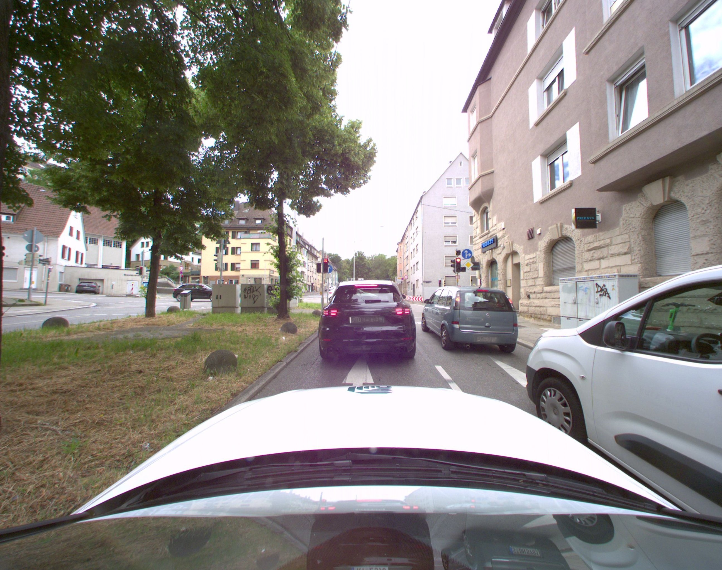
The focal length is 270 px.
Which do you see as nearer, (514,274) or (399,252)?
(514,274)

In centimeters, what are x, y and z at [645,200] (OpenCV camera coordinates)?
(690, -201, 667)

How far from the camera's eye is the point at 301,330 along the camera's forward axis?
8504mm

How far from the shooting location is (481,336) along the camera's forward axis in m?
6.04

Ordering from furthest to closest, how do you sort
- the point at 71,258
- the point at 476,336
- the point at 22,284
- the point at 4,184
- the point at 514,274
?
the point at 71,258 → the point at 22,284 → the point at 514,274 → the point at 476,336 → the point at 4,184

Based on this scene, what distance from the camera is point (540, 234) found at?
10.9m

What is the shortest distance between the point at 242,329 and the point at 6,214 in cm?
582

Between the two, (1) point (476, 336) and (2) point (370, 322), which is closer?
(2) point (370, 322)

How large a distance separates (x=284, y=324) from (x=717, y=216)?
10041mm

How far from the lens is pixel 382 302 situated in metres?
5.00

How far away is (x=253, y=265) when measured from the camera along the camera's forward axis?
156 ft

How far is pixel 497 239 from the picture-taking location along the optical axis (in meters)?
14.6

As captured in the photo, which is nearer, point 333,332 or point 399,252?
point 333,332

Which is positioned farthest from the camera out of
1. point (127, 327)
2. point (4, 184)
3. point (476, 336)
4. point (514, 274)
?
point (514, 274)

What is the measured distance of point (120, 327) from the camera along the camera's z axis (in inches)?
321

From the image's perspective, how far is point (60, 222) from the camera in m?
32.3

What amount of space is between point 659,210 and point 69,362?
1223cm

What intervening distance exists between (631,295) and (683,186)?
6.48 metres

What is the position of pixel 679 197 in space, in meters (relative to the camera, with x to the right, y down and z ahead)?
(6.89, -1.87, 5.94)

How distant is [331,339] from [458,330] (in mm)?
3054

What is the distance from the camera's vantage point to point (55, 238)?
101 feet

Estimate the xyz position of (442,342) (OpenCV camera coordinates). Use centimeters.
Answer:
(190, 145, 673)

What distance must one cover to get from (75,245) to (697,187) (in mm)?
54261
